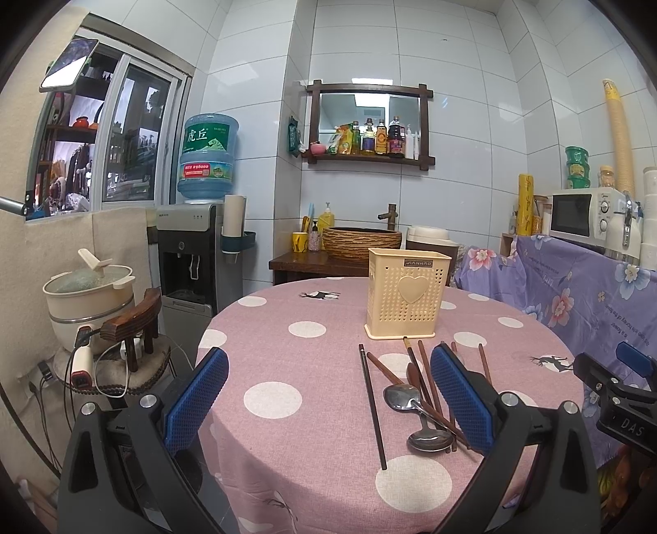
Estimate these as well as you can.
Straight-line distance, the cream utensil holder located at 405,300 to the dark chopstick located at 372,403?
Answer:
A string stretched from the cream utensil holder located at 405,300 to the dark chopstick located at 372,403 would measure 8.0 in.
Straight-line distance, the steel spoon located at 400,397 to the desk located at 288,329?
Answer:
A string stretched from the steel spoon located at 400,397 to the desk located at 288,329 would measure 10.3 in.
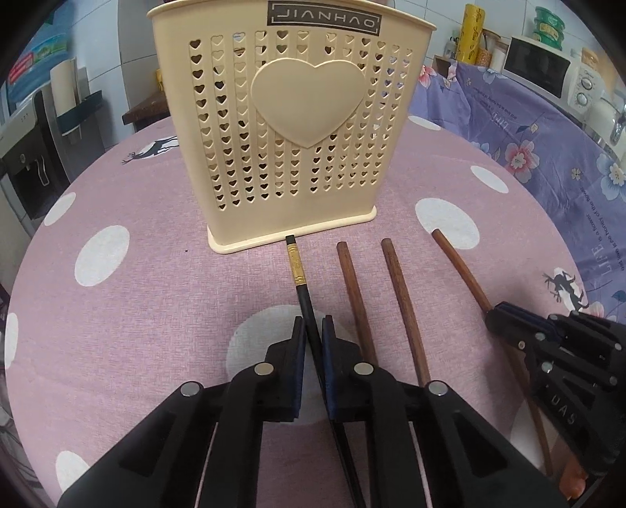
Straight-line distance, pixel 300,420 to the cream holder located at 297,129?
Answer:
A string stretched from pixel 300,420 to the cream holder located at 297,129 would measure 5.7 in.
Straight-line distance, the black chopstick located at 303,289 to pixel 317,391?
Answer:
A string stretched from the black chopstick located at 303,289 to pixel 317,391 would measure 2.4 in.
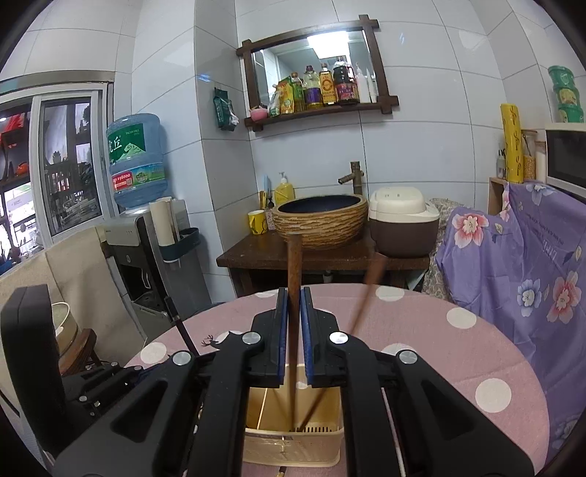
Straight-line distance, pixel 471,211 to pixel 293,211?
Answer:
A string stretched from pixel 471,211 to pixel 293,211 would measure 29.0 in.
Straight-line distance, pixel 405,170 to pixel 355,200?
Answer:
A string stretched from pixel 405,170 to pixel 355,200 would measure 13.4 in.
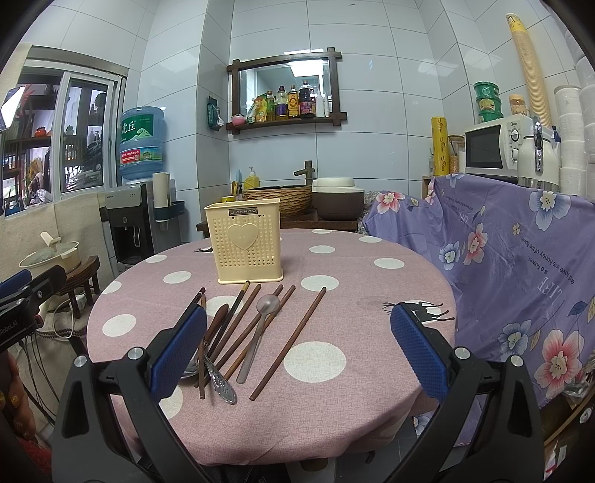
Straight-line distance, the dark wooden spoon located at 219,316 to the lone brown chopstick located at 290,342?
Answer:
A string stretched from the dark wooden spoon located at 219,316 to the lone brown chopstick located at 290,342 would measure 4.5 in.
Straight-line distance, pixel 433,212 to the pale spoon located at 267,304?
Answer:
A string stretched from pixel 433,212 to the pale spoon located at 267,304 would measure 37.4 in.
